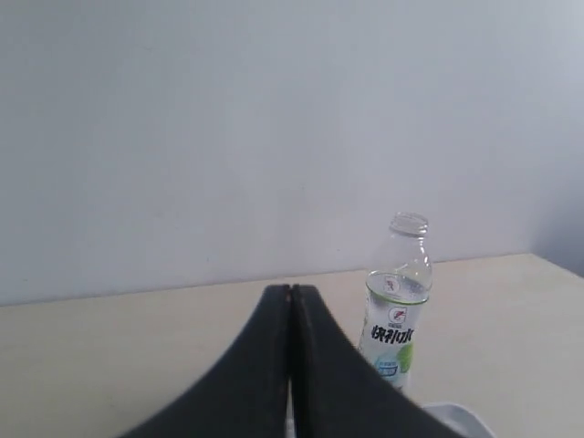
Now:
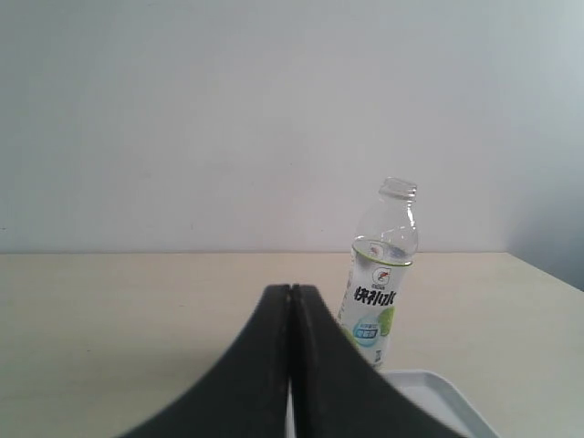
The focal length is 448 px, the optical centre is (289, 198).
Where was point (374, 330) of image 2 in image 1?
[394, 368]
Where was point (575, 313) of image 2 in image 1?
out of view
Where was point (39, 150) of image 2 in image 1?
[50, 199]
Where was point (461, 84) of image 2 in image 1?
[471, 91]
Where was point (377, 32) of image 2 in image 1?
[380, 49]
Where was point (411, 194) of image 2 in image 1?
[423, 231]
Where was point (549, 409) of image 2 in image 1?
out of view
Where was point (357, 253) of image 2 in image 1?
[371, 291]
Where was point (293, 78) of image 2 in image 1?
[297, 103]
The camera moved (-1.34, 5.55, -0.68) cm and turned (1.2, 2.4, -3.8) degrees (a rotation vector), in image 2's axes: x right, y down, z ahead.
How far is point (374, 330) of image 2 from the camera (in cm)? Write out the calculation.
Same point in image 1: (394, 368)
Lens distortion: small
Corrected for the turn = (394, 368) rotated by (-1.2, -2.4, 3.8) degrees = (363, 383)
Shift in y = 383 - 330 = 53 px
Pixels from centre = 383 - 198 = 185 px
Depth = (focal length * move down - pixels from centre * move ahead) / shift = (448 * 5.55 - 185 * (-0.68)) / 53 = (2486.4 - (-125.8)) / 53 = 2612.2 / 53 = 49.3 cm
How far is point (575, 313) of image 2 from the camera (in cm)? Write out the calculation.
Same point in image 1: out of view, so can't triangulate
Estimated depth ~ 82.2 cm
